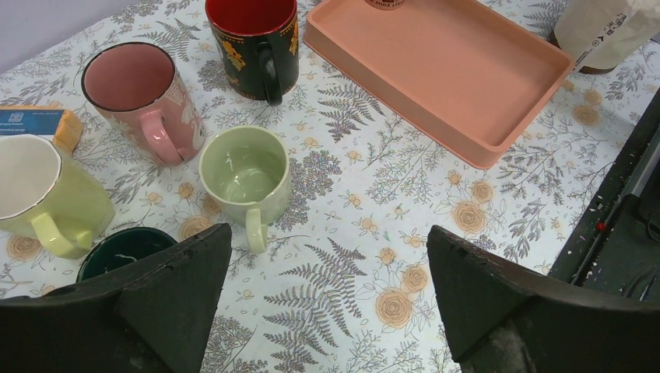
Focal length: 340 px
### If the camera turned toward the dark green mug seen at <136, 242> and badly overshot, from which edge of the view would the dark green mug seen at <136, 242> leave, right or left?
Right.

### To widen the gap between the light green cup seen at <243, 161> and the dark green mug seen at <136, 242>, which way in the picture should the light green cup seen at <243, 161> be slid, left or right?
Right.

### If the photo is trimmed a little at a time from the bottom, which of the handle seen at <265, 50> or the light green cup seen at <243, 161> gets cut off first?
The light green cup.

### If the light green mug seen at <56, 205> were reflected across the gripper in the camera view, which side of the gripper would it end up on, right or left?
Right.

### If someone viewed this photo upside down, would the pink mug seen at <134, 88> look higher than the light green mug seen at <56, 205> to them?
No.

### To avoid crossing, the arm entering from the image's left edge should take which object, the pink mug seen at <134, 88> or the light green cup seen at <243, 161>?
The pink mug.

